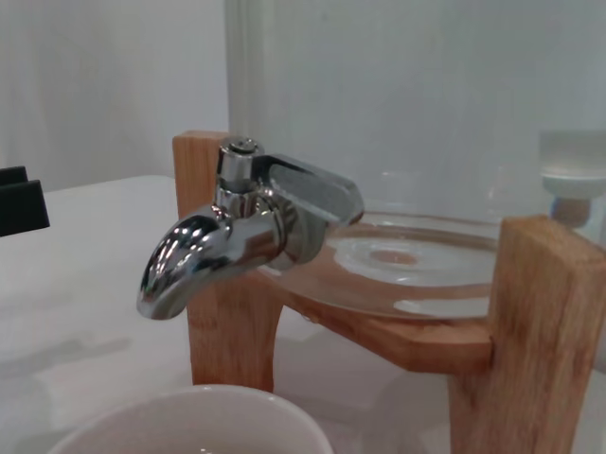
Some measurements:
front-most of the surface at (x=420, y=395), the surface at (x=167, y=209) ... The surface at (x=420, y=395).
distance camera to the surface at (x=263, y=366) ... 31.2 cm.
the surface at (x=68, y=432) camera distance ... 29.4 cm.
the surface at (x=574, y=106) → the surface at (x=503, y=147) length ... 2.9 cm.
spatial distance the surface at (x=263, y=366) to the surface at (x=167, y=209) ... 34.2 cm.
